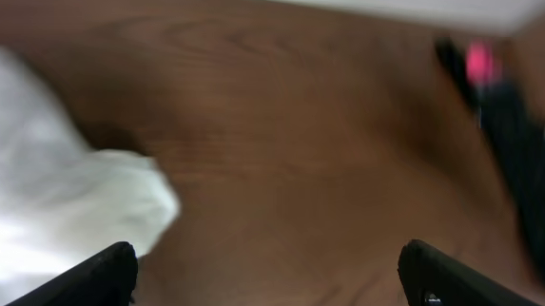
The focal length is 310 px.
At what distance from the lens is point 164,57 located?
47.4 centimetres

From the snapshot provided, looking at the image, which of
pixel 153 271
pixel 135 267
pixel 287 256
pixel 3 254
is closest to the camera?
pixel 135 267

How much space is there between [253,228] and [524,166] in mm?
662

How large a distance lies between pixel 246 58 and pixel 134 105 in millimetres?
206

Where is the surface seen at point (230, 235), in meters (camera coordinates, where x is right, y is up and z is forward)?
(-0.057, -0.111, 0.421)

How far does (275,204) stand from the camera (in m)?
0.460

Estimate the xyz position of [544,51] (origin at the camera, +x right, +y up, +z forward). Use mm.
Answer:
(765, 285, 861)

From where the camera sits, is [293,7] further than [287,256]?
Yes

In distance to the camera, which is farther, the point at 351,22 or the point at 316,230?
the point at 351,22

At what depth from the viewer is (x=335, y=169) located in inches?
20.56

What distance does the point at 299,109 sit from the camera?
0.538 m

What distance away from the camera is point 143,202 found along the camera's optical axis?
30.5 cm

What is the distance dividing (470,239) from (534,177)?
26.8 centimetres

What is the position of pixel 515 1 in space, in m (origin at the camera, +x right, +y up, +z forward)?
(0.650, 0.405, 0.814)

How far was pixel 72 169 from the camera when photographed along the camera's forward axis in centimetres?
27.8

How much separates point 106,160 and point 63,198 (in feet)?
0.168

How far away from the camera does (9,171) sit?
257 millimetres

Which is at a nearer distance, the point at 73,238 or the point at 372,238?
the point at 73,238

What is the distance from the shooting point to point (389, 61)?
0.679 metres

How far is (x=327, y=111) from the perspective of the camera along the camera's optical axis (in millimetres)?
561

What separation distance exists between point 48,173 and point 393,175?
514 mm

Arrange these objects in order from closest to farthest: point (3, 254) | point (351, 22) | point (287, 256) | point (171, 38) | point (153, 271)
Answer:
point (3, 254) → point (153, 271) → point (287, 256) → point (171, 38) → point (351, 22)

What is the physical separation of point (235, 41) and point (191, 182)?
26.7cm
